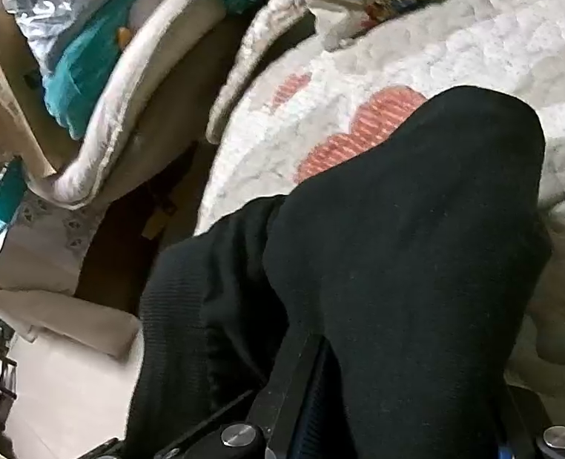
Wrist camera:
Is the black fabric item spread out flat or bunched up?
Bunched up
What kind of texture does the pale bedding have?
A quilted, bumpy texture
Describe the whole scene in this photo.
A dark cloth item is held up close to the camera, with parts of the gripper visible along the bottom edge. Behind it is a pale bed-like surface with reddish shapes on it. On the left there is a pale floor, with teal and whitish soft items near the top corner.
Does the spot at pixel (520, 64) appear deeper in the image than the spot at pixel (406, 329)? Return a boolean.
True
